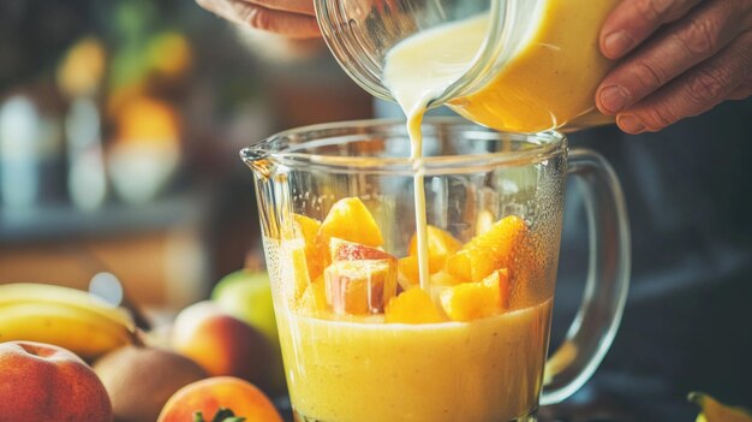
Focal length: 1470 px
Q1. wondering how long the blender jar handle at pixel (598, 279) is
A rough figure will do. Don't use digits.
A1. five inches

Q2. Work out how far the diced fruit piece at pixel (488, 250) is from the camera's viewpoint. A rough figure will do. Don't use digits.
A2. twenty-five inches

Q3. For this image, determine the depth of the green apple at pixel (249, 301). A rough figure will do. Don't use digits.
A3. thirty-three inches

